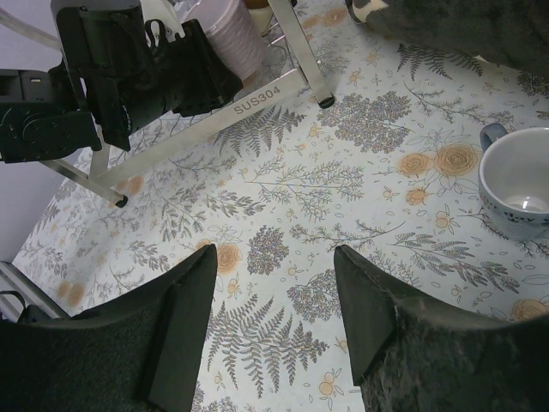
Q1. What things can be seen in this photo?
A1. A white cup, a metal rack holding cups, black gripper parts, a dark object at the top right, and a floral-patterned surface are in view.

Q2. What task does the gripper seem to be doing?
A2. Possibly handling cups near a rack

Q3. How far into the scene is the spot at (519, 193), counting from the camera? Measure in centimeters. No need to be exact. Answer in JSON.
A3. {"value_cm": 30}

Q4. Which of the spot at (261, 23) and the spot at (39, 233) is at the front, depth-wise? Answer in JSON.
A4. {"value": "spot at (261, 23)"}

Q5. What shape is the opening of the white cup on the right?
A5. The cup's opening is round, though it is partly cut off by the edge of the photo.

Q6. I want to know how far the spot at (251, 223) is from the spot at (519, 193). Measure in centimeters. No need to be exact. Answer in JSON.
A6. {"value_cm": 29}

